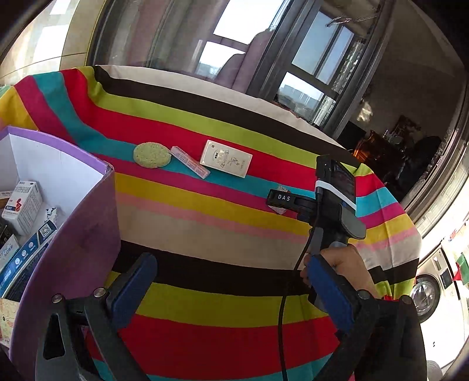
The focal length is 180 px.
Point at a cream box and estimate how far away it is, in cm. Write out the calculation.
Location: (225, 158)
Opposite edges: (202, 151), (248, 166)
Size in pixels = sqrt((248 - 202)^2 + (166 - 151)^2) = 48 px
Real size: about 9.6 cm
Depth = focal length * real size / size in pixels = 180 * 9.6 / 48 = 36.0 cm
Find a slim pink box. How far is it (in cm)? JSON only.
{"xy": [191, 162], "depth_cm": 33.4}
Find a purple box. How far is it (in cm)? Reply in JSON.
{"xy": [97, 211], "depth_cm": 10.1}
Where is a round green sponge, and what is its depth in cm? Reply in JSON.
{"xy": [151, 154], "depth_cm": 31.4}
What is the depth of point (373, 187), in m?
0.42
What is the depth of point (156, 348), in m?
0.12
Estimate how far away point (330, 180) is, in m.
0.22
